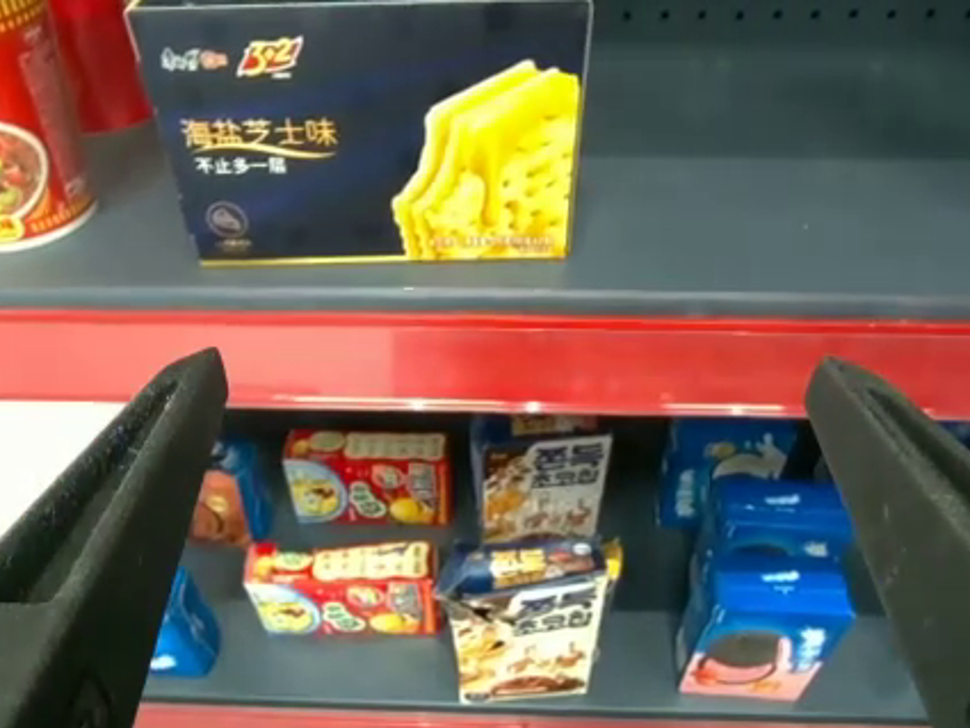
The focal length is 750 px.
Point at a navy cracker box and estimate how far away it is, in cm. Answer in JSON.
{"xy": [370, 122], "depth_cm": 27.6}
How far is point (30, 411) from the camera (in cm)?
35.5
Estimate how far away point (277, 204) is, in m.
0.303
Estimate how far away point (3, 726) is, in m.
0.066
